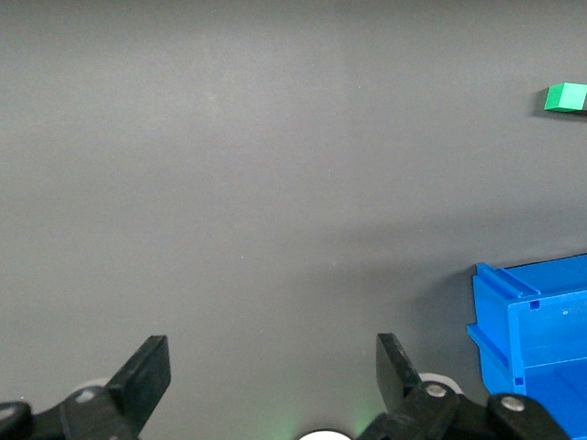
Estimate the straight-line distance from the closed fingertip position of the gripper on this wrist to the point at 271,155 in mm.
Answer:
450

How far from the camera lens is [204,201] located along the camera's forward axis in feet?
1.958

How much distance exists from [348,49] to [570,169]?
412mm

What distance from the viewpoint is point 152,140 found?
576 millimetres

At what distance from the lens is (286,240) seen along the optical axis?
2.000ft

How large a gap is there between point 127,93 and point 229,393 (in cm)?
56.3

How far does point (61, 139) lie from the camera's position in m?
0.578

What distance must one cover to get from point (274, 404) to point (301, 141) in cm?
49.6

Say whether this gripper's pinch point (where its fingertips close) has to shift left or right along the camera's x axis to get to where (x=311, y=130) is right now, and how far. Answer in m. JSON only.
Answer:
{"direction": "right", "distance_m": 0.034}

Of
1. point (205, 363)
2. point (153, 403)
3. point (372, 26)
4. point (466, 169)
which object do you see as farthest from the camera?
point (205, 363)

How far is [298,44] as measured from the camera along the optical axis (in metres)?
0.541

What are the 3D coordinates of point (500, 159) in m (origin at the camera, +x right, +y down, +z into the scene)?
(0.332, -0.104, 0.574)

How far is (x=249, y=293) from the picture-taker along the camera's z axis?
632mm

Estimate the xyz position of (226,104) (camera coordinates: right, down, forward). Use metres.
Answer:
(-0.111, -0.190, 0.562)

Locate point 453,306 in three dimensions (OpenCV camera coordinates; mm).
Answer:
(281, 148, 632)

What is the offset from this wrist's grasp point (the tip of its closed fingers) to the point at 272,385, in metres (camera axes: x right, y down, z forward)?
(-0.034, 0.245, 0.509)

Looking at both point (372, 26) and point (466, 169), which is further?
point (466, 169)

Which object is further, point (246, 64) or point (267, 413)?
point (267, 413)

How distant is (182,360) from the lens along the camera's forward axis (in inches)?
26.16

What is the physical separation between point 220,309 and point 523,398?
1.928 feet

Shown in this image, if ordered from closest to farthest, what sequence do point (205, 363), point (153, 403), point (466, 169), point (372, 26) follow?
point (153, 403) → point (372, 26) → point (466, 169) → point (205, 363)

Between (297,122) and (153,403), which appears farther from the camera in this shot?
(297,122)

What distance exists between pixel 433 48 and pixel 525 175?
0.838ft

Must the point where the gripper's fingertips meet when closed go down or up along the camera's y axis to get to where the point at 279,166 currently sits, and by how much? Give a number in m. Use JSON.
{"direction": "up", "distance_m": 0.156}

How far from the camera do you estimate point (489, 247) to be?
0.607 metres

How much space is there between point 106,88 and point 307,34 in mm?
327

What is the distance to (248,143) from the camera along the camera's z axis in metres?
0.575
